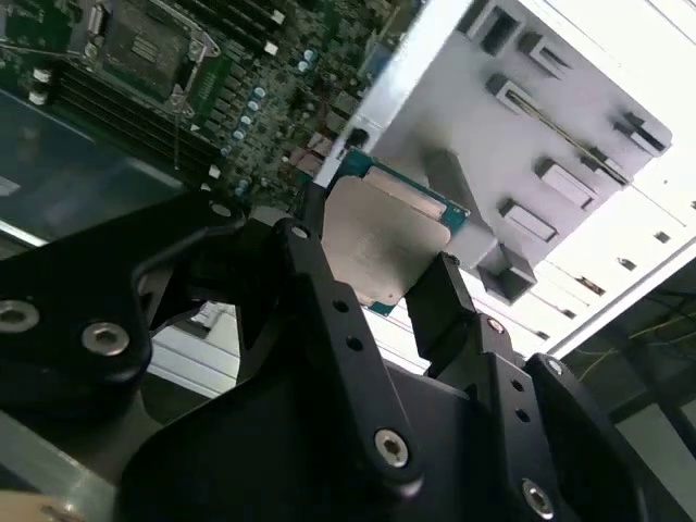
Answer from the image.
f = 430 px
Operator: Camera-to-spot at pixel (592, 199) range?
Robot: 38.4 cm
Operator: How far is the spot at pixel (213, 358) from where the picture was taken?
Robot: 53.7 cm
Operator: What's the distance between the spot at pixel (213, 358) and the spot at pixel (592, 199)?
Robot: 45.3 cm
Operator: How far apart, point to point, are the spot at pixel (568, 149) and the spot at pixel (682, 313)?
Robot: 145.1 cm
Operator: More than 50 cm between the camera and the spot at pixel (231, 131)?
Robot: no
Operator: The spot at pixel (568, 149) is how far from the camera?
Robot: 37.2 cm
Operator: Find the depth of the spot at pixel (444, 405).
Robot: 8.5 cm
